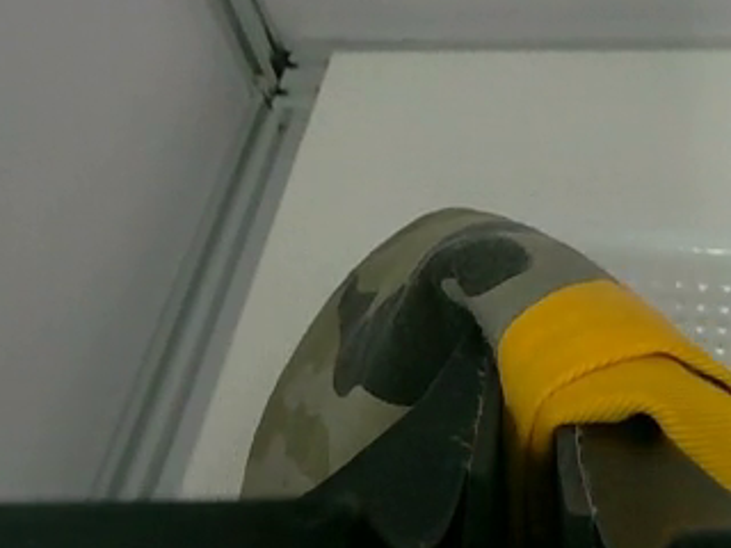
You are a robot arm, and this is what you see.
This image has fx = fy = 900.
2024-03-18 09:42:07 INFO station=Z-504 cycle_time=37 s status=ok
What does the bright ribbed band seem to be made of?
It seems to be made of knitted or woven fabric.
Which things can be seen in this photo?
A camouflage-patterned item with a yellow ribbed band, a white surface, a pale perforated object, a metal-looking rail and dark gripper parts are in view.
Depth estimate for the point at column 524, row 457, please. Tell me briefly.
That's 3.9 inches.
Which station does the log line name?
Z-504
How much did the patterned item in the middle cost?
The photo can't show what it cost, so I can't tell.
